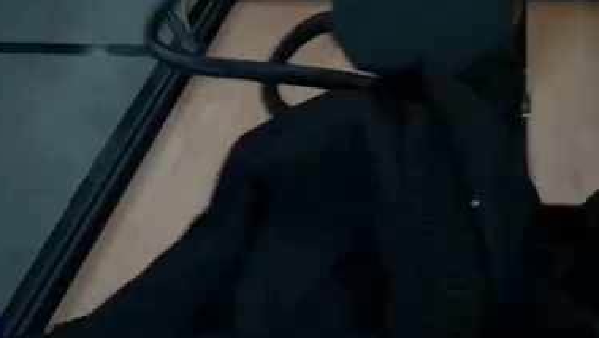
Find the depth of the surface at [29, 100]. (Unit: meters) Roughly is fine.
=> 2.35
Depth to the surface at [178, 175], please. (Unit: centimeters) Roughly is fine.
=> 55
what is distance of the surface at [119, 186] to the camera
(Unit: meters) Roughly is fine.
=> 0.55
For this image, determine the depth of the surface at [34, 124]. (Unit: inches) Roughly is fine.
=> 88
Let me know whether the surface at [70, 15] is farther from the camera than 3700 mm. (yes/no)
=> no
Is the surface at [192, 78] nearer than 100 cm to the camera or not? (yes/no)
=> yes
